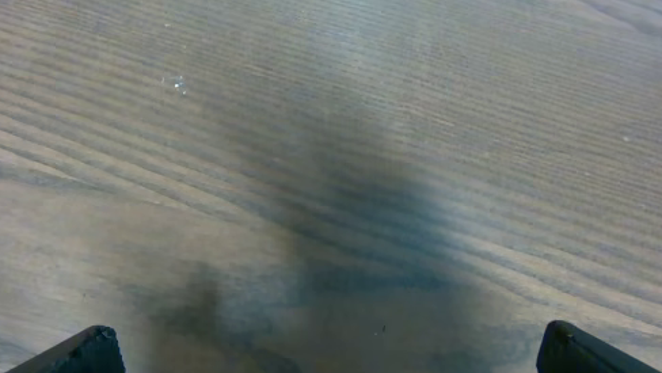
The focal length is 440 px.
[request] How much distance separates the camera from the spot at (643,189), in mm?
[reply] approximately 215 mm
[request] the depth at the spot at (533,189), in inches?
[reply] approximately 8.2 in
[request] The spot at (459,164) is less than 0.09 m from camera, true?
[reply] no
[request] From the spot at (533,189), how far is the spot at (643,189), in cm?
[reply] approximately 5.7 cm
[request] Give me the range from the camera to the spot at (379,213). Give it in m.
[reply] approximately 0.191 m
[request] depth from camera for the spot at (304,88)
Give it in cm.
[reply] approximately 21.5 cm
